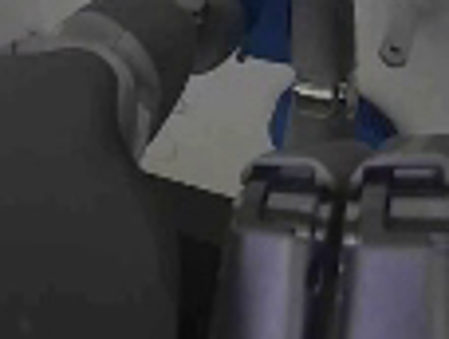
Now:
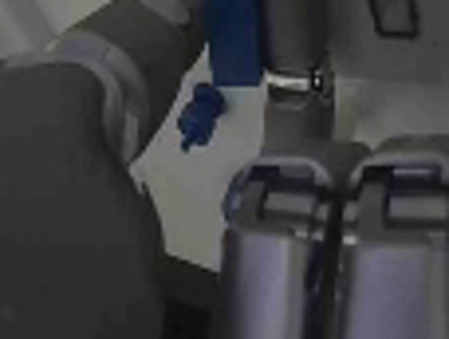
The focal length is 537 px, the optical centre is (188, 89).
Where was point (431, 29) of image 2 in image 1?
out of view
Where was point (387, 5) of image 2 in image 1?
out of view
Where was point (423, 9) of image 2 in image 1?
out of view
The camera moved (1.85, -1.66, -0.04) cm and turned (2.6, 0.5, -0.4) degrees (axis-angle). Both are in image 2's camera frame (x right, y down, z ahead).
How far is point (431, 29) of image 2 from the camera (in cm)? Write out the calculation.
Match in image 1: out of view, so can't triangulate
Estimated depth: about 12.0 cm
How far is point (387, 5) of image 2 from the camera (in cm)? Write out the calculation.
Match in image 1: out of view, so can't triangulate
Estimated depth: about 12.2 cm
